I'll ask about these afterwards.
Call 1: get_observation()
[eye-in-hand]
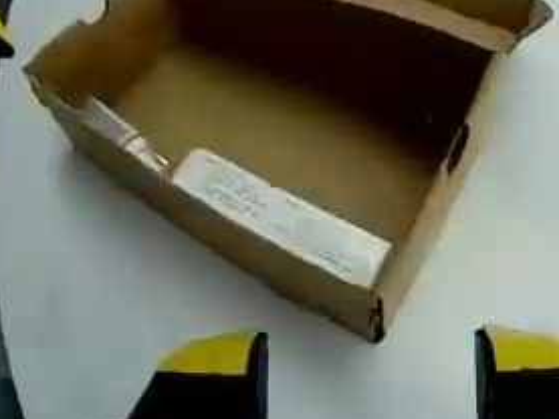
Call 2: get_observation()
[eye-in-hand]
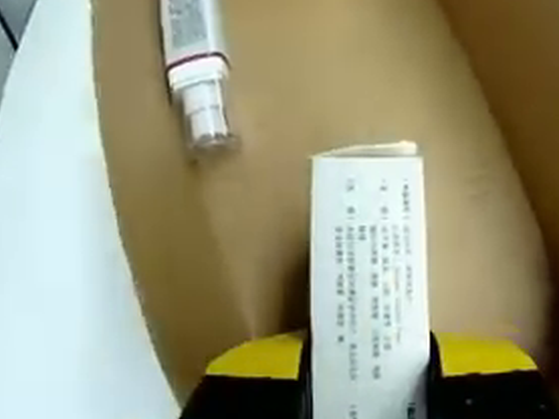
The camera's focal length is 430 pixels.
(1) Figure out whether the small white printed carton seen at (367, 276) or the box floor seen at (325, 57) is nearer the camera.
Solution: small white printed carton
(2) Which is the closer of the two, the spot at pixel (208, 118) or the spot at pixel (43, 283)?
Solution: spot at pixel (208, 118)
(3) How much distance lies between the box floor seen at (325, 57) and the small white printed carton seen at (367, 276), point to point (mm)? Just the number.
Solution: 135
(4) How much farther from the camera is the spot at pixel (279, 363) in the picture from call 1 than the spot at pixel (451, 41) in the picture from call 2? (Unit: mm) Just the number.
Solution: 37
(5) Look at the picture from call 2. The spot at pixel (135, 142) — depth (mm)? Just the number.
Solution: 138
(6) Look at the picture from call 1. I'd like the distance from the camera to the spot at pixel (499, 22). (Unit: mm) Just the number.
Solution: 302
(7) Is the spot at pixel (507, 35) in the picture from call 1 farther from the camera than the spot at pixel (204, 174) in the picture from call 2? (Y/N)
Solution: Y
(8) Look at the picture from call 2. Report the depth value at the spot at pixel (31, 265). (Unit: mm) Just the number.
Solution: 217
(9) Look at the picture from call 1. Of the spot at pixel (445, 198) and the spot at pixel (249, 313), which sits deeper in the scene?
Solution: spot at pixel (249, 313)
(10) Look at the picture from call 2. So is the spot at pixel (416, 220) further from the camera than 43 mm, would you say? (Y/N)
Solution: Y
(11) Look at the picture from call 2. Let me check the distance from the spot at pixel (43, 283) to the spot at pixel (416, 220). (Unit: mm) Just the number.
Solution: 209
